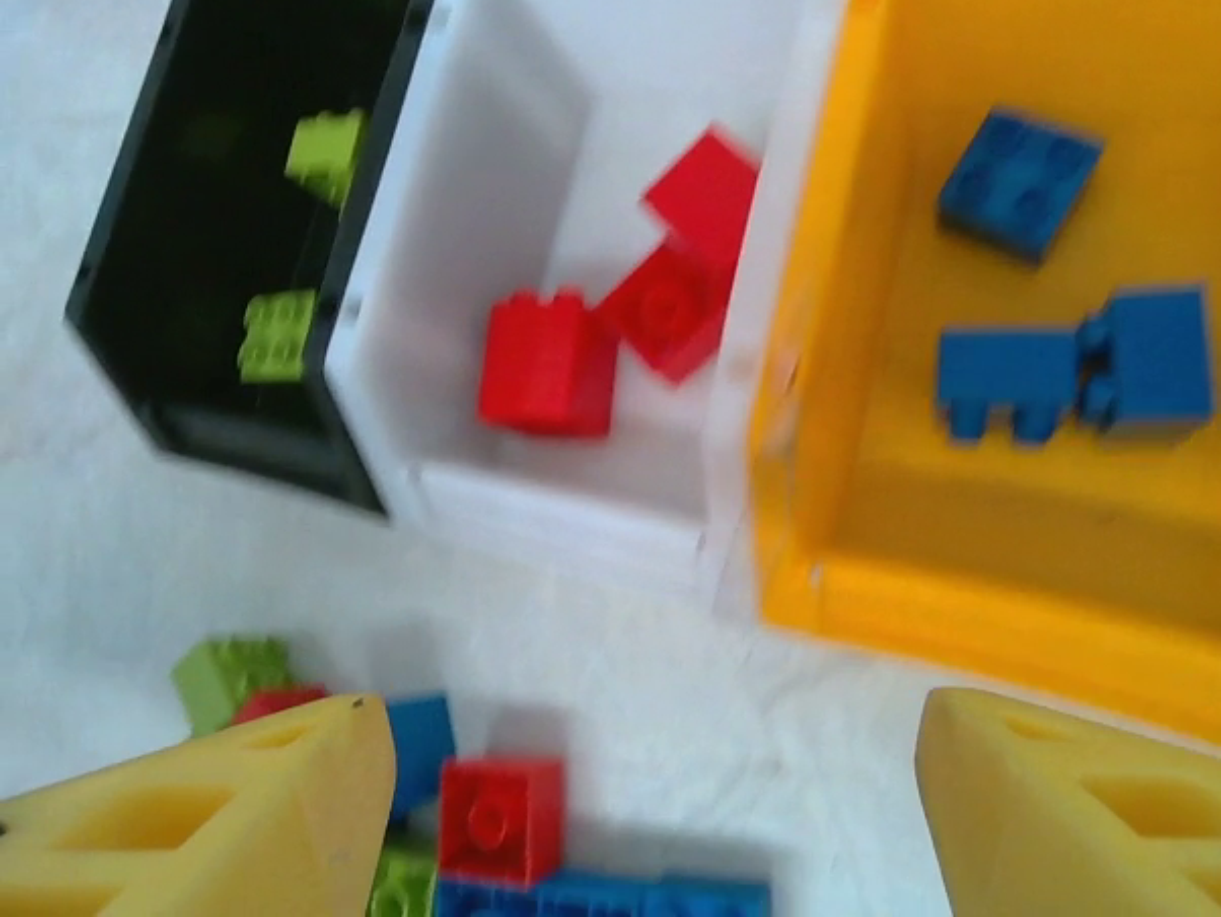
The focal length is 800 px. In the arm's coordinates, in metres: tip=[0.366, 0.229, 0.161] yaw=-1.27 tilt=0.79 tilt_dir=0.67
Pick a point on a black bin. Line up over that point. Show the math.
Black bin: at (226, 433)
Going straight down, the gripper lands at: (832, 681)
Gap right in the picture: about -0.196 m
Gap up in the picture: about 0.084 m
Picture right, in the arm's axes = (cos(yaw), sin(yaw)) = (cos(-1.27), sin(-1.27)) = (0.296, -0.955)
Picture up, in the arm's axes = (-sin(yaw), cos(yaw)) = (0.955, 0.296)
Move = gap right * picture right + gap up * picture up = -0.196 * (0.296, -0.955) + 0.084 * (0.955, 0.296) = (0.022, 0.212) m
New position = tip + move = (0.366, 0.229) + (0.022, 0.212) = (0.388, 0.441) m
Distance to move = sqrt(0.022^2 + 0.212^2) = 0.213 m
Lined up before moving (within 0.02 m)? 0.213 >= 0.02, so no
